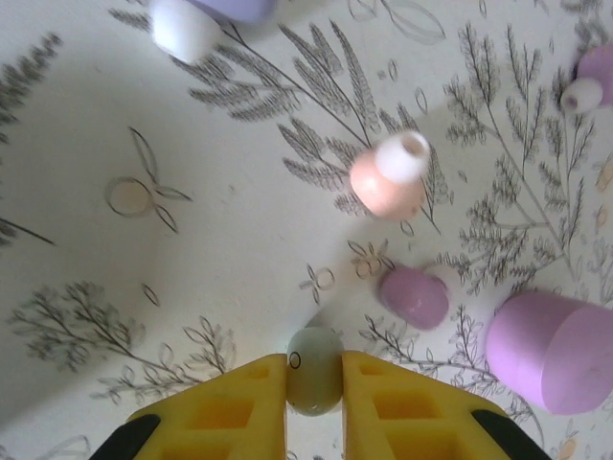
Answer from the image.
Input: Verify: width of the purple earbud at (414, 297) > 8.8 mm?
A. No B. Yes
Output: B.
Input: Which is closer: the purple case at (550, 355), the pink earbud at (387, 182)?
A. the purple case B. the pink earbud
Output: B.
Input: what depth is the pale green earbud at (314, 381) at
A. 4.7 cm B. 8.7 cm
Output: B.
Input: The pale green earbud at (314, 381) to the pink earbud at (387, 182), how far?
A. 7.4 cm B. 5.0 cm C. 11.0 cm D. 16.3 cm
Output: B.
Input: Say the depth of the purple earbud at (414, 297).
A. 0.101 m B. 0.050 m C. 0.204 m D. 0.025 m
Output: A.
